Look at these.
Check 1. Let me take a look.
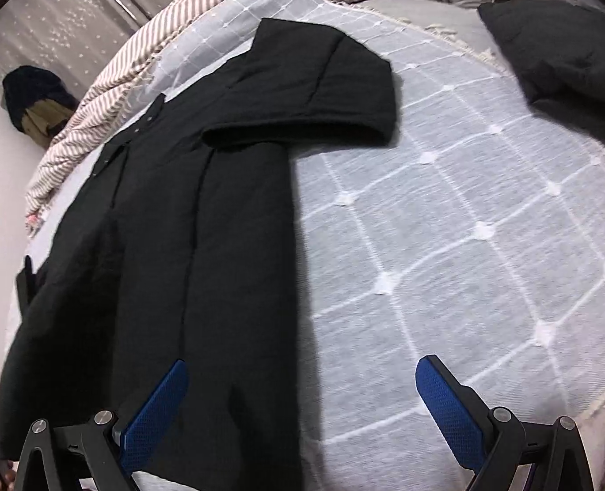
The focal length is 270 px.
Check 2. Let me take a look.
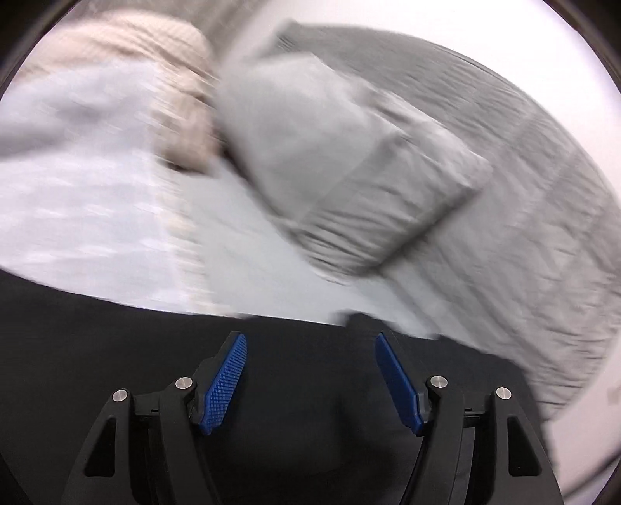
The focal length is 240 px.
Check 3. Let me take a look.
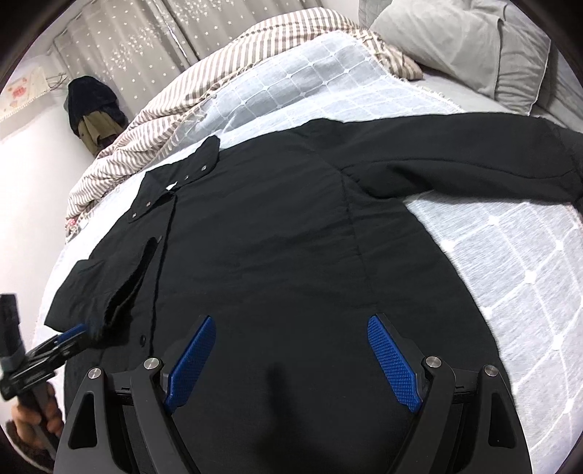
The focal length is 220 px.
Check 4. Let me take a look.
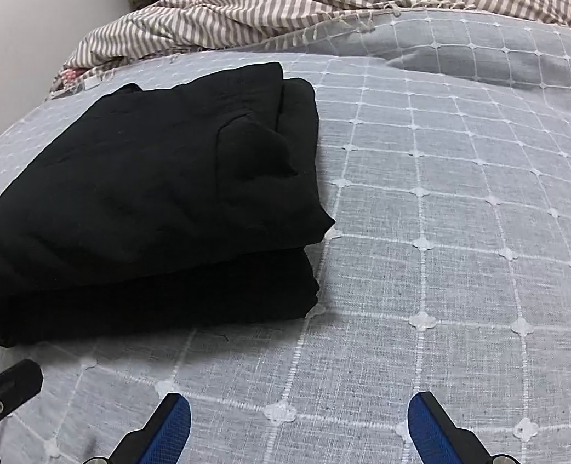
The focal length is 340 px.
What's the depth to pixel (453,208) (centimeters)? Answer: 27.4
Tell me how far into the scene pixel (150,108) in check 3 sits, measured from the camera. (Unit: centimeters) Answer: 56.8
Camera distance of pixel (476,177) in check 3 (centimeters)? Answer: 17.2
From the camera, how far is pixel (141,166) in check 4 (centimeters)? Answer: 17.8
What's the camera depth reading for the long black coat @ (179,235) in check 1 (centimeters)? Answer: 21.8
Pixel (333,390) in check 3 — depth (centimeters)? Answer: 12.4
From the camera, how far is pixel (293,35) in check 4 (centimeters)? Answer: 68.8
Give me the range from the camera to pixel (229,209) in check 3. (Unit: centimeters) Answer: 28.9
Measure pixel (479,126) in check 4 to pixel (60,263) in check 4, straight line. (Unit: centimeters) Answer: 48.7
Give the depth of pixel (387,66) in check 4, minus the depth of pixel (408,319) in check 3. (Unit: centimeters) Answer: 47.4
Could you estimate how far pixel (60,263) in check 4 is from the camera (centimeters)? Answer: 17.1
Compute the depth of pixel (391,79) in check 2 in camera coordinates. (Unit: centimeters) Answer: 49.8
